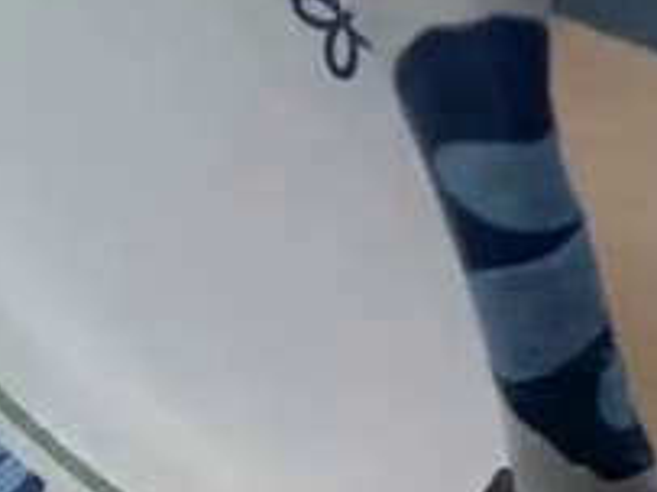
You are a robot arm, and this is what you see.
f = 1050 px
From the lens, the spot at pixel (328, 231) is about 15.2 centimeters away.
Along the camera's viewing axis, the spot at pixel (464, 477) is 14.7 centimeters out.
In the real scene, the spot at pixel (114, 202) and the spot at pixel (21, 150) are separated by 1.7 centimeters, point to point.
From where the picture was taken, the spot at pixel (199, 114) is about 15.7 centimeters away.
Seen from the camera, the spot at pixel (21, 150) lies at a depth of 16.9 centimeters.
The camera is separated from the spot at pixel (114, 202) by 16.6 centimeters.
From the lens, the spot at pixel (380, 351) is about 15.1 centimeters away.
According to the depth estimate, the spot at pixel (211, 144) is 15.7 centimeters from the camera.
